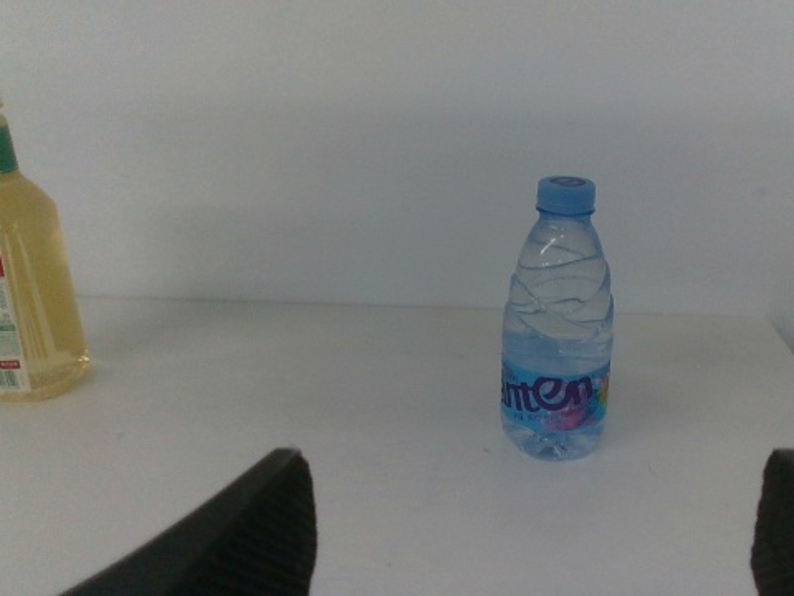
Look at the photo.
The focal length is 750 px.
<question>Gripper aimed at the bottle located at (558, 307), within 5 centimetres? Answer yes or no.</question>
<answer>no</answer>
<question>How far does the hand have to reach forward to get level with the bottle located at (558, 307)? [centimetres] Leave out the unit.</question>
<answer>29.8</answer>
